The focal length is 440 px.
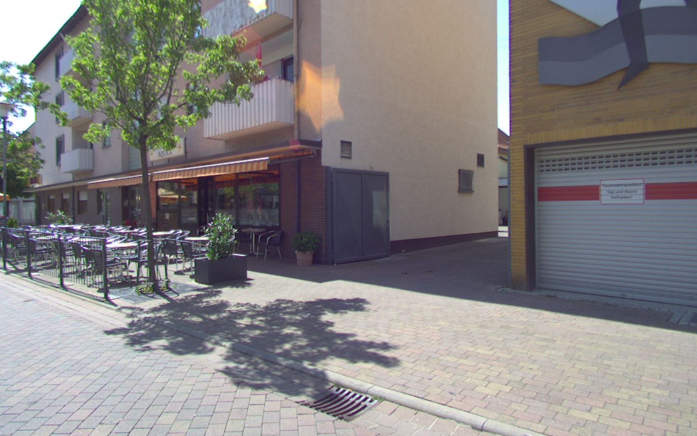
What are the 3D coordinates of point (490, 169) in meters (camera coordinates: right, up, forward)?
(5.69, 1.90, 18.22)

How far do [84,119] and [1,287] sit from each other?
58.5ft

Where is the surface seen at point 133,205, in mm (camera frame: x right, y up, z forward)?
(-10711, 610, 21407)

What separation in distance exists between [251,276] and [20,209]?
144 feet

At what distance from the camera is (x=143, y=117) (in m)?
7.86

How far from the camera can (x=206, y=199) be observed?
1585cm

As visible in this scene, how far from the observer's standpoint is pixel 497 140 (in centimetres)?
1870

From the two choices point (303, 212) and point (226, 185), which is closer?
point (303, 212)

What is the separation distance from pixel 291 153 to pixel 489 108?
32.1 ft

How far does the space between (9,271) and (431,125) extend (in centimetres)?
1283

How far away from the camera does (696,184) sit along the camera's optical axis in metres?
6.51

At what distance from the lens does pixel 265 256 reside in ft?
41.5

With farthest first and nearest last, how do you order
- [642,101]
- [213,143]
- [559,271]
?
[213,143], [559,271], [642,101]

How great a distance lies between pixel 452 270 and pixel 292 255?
4327 mm

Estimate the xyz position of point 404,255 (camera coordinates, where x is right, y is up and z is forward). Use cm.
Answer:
(168, -111, 1355)

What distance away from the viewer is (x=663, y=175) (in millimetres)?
6773

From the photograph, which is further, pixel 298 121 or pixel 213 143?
pixel 213 143

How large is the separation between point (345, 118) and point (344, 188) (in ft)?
6.14

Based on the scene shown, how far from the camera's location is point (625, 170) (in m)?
7.08

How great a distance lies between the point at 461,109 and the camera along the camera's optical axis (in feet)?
54.2

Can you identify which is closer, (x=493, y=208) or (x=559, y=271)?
(x=559, y=271)

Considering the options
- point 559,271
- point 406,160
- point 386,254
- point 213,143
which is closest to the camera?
point 559,271

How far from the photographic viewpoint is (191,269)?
31.4 feet
